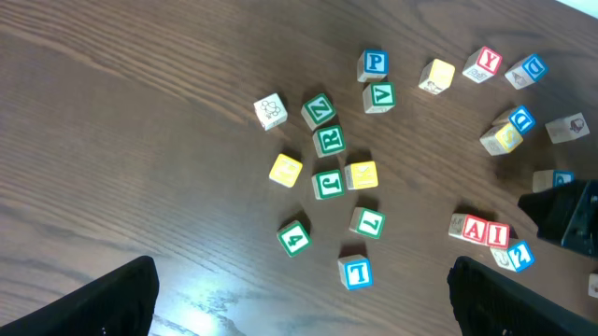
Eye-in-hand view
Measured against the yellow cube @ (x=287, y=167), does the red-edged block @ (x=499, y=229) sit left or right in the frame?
right
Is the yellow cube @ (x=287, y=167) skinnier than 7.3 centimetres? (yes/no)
yes
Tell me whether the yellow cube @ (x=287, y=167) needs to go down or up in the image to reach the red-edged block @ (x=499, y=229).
down
